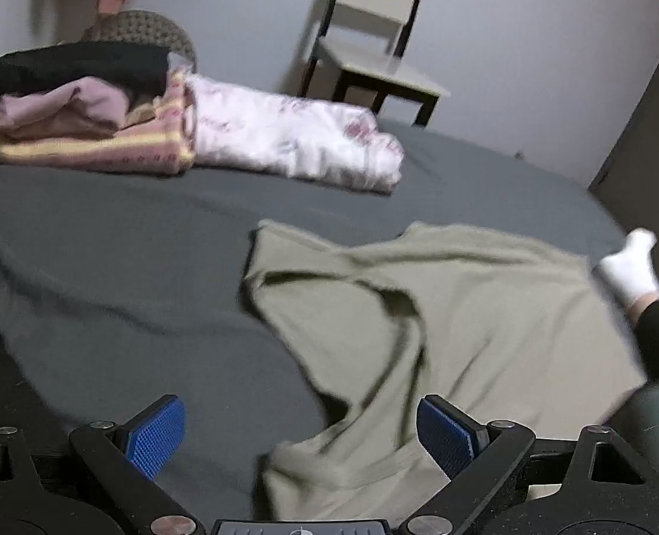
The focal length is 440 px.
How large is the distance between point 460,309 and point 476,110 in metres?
1.95

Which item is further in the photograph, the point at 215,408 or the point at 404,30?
the point at 404,30

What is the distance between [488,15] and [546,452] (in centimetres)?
213.7

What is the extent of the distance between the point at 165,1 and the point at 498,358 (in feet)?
5.49

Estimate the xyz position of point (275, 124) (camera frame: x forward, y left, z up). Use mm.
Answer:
(497, 62, 169)

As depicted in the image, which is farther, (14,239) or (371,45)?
(371,45)

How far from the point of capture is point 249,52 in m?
1.62

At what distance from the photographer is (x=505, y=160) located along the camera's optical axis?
0.82m

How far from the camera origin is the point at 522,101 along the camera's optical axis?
2.06 metres

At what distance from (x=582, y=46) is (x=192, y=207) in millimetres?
2415

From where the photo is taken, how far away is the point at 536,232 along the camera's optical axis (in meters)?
0.61

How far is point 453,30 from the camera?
5.652 feet

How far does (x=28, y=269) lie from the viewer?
272mm

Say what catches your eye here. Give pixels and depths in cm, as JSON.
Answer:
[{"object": "olive shirt", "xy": [449, 312], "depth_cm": 39.8}]

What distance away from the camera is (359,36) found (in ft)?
5.35

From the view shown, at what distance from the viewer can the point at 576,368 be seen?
406mm

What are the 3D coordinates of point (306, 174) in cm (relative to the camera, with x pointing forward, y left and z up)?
(48.6, 2.5, 10.5)

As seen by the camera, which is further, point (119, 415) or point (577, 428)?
point (577, 428)
